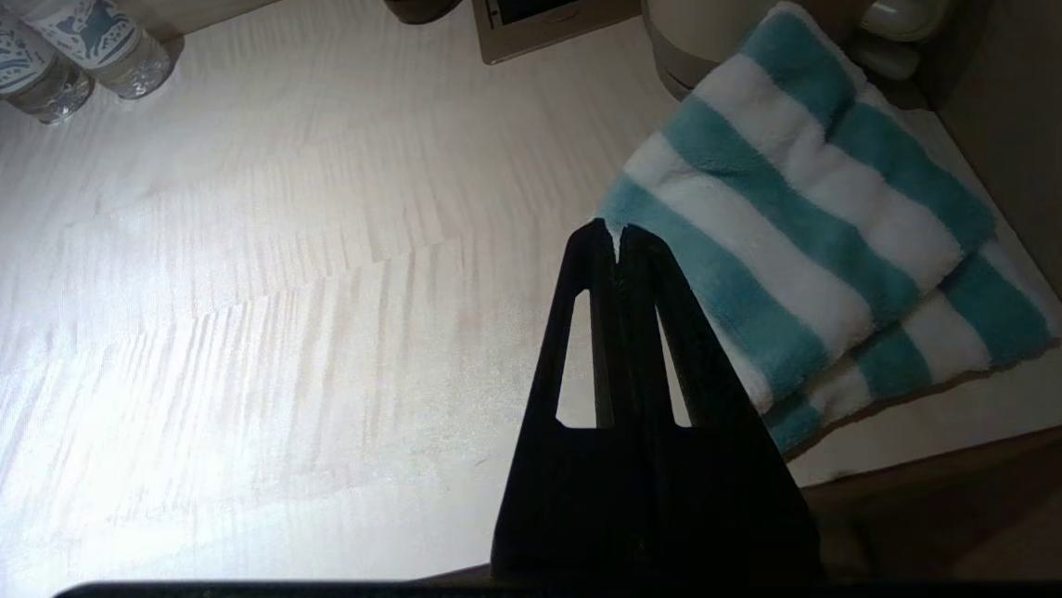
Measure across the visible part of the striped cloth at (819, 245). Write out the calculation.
Physical size ≈ 18.4 cm
Edge pixels: (698, 88), (927, 384)
Apparent size = √((927 − 698)² + (384 − 88)²) = 374 px
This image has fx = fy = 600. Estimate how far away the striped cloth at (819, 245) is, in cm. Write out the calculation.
Depth = focal length × physical size ÷ apparent size = 600 × 18.4 ÷ 374 = 29.5 cm
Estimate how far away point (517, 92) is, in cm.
45.2
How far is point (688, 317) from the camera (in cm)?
10.6
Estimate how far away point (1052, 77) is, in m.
0.26
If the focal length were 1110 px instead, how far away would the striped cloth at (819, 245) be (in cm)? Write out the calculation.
Depth = focal length × physical size ÷ apparent size = 1110 × 18.4 ÷ 374 = 54.6 cm
